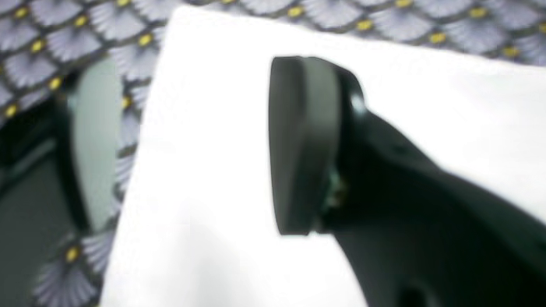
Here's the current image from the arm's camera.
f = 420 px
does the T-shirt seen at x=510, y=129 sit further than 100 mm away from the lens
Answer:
yes
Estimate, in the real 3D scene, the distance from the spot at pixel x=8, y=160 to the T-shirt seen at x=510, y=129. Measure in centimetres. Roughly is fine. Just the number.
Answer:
24
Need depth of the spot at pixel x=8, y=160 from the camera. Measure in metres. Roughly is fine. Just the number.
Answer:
0.07
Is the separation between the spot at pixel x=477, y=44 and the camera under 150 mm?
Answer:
no
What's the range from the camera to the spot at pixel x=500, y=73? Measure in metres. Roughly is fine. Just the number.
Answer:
0.25
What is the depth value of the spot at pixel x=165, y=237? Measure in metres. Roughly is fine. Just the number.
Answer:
0.20
